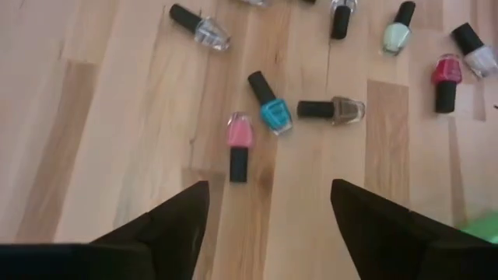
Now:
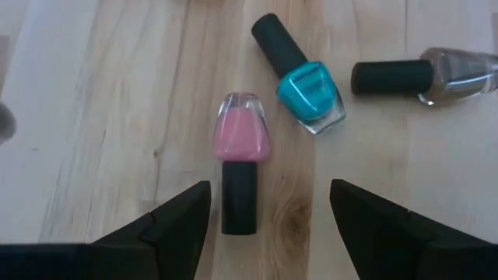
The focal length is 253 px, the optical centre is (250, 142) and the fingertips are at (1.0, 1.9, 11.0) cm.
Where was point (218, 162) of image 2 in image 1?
[228, 147]
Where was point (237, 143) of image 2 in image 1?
[238, 138]
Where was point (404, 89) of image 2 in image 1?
[321, 116]
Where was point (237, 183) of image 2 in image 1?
[237, 158]
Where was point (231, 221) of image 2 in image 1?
[234, 175]
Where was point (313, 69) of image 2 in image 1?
[278, 103]
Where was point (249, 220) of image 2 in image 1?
[243, 176]
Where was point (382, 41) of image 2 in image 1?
[314, 88]
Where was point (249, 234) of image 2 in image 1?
[242, 182]
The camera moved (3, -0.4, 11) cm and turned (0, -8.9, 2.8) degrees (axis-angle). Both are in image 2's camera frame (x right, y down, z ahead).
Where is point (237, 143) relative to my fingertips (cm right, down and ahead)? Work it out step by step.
Match in image 1: (238, 138)
Lens distortion: small
With the camera's turn undone = (238, 138) rotated by (0, 8.9, -2.8) degrees = (277, 138)
Shift in x = 277 - 237 = 40 px
Pixels from centre = 277 - 250 = 27 px
Depth = (focal length * move right - pixels from centre * move ahead) / shift = (253 * 3 - 27 * 11) / 40 = (759 - 297) / 40 = 462 / 40 = 11.6 cm
Right of the camera = (x - centre x) * depth / focal length = (237 - 250) * 11.6 / 253 = -0.6 cm
Down from the camera = (y - centre y) * depth / focal length = (143 - 142) * 11.6 / 253 = 0.0 cm
Offset = (right, down, depth) - fingertips = (-0.6, 0.0, 11.6) - (1.0, 1.9, 11.0) = (-1.6, -1.9, 0.6) cm
Between the fingers? maybe
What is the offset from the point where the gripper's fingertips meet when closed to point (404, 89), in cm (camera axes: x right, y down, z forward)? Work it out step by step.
Match in image 1: (321, 116)
Lens distortion: small
With the camera's turn undone = (321, 116) rotated by (0, 8.9, -2.8) degrees = (364, 110)
Shift in x = 364 - 404 = -40 px
Pixels from centre = 364 - 250 = 114 px
Depth = (focal length * move right - pixels from centre * move ahead) / shift = (253 * 3 - 114 * 11) / (-40) = (759 - 1254) / (-40) = -495 / (-40) = 12.4 cm
Right of the camera = (x - centre x) * depth / focal length = (404 - 250) * 12.4 / 253 = 7.5 cm
Down from the camera = (y - centre y) * depth / focal length = (89 - 142) * 12.4 / 253 = -2.6 cm
Offset = (right, down, depth) - fingertips = (7.5, -2.6, 12.4) - (1.0, 1.9, 11.0) = (6.5, -4.5, 1.4) cm
Between the fingers? no
